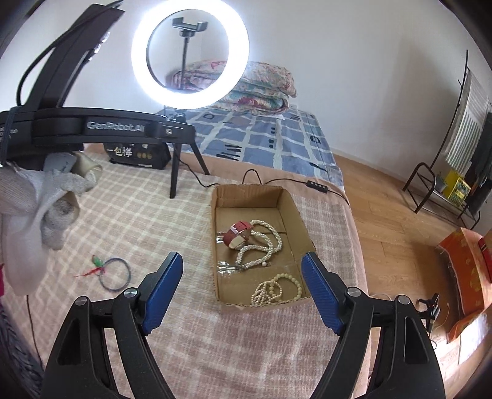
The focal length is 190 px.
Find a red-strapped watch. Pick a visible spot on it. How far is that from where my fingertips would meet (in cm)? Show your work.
Where the fingertips would meet: pixel (243, 256), depth ~ 12.9 cm
Red-strapped watch: pixel (238, 234), depth ~ 33.1 cm
Ahead = object depth - fingertip depth = 33.1 - 12.9 = 20.2 cm
Right of the fingertips ~ -0.8 cm
Down from the fingertips ~ 1.8 cm
Straight-line distance = sqrt(ahead**2 + right**2 + down**2) = sqrt(20.2**2 + (-0.8)**2 + 1.8**2) = 20.3 cm
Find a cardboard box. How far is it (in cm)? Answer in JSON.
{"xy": [234, 203], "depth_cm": 43.9}
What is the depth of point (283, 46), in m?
1.05
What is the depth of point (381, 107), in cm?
113.2
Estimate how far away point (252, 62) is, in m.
0.89
